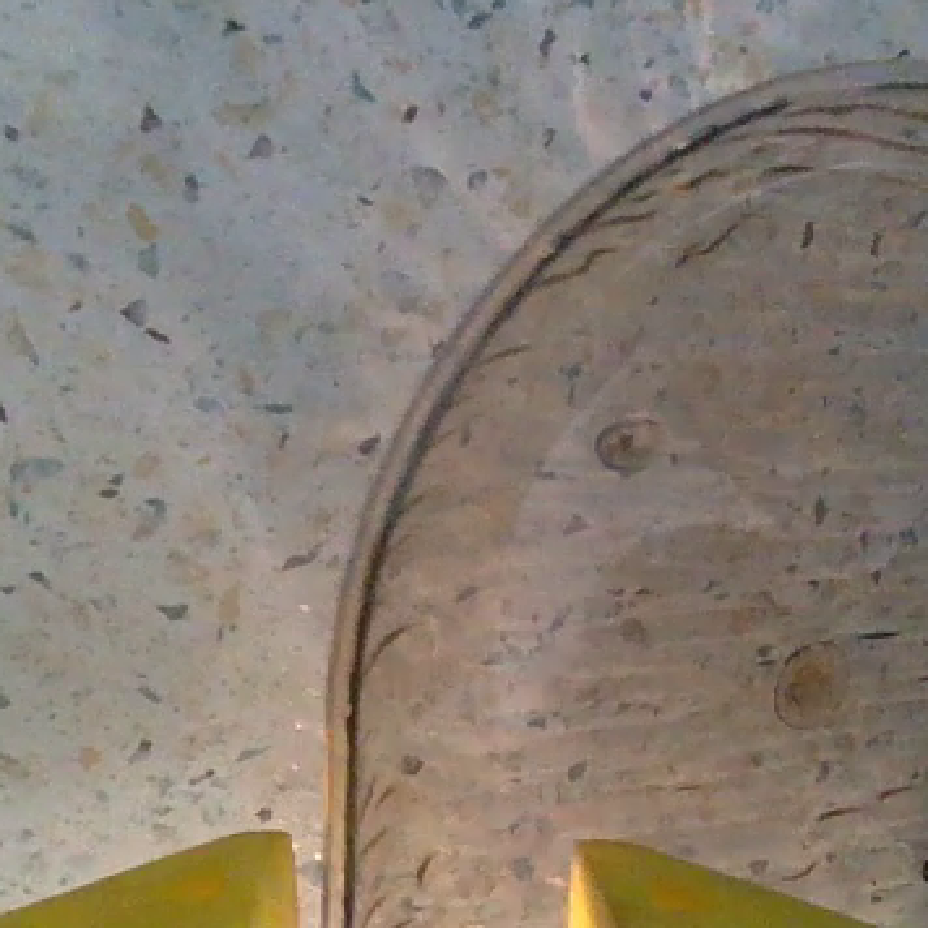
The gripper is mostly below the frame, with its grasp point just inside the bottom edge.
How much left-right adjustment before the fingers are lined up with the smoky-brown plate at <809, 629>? Right: 0.049 m
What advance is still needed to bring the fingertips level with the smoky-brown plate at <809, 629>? 0.045 m
